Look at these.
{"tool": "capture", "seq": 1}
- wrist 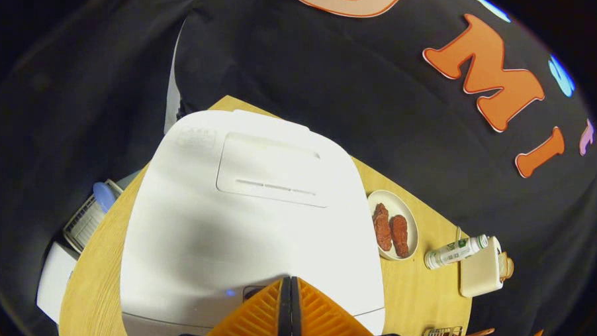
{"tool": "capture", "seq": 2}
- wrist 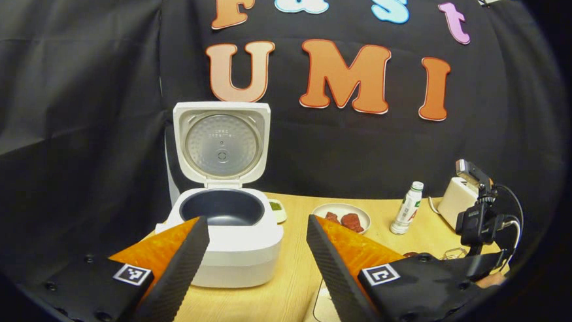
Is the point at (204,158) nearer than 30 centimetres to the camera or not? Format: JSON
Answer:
{"value": false}
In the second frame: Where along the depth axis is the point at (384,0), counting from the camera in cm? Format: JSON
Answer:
{"value_cm": 55.0}
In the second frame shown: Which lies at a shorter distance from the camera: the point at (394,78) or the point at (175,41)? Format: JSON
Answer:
{"value": "point at (394,78)"}
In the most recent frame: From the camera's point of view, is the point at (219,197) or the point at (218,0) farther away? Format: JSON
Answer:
{"value": "point at (218,0)"}
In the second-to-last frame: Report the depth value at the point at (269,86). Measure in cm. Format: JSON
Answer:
{"value_cm": 63.4}
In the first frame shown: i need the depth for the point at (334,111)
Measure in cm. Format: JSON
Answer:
{"value_cm": 60.8}
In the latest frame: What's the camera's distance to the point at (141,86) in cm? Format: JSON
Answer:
{"value_cm": 73.3}
